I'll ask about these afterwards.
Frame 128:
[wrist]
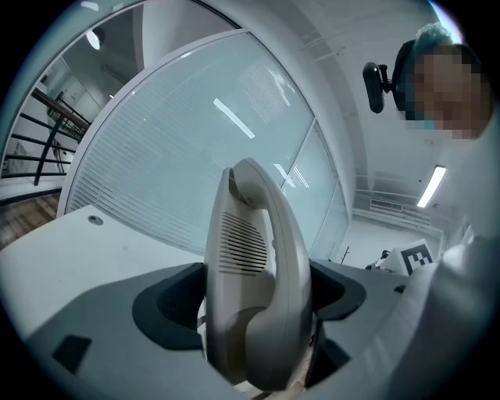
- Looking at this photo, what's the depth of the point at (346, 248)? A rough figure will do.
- 99 inches
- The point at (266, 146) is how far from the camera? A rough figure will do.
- 29 inches
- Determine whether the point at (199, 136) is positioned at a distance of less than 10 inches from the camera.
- no
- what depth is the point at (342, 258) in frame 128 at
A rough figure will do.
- 96 inches
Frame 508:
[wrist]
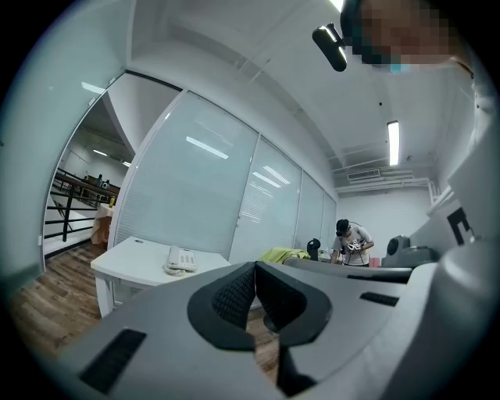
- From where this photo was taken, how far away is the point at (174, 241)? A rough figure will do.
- 33 inches
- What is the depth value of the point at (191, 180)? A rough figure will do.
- 38 inches
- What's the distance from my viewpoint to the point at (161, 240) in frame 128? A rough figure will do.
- 18 inches
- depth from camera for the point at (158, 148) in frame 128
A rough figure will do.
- 16 inches
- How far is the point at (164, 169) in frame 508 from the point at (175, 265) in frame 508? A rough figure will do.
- 31 inches
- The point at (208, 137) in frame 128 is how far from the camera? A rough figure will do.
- 21 inches
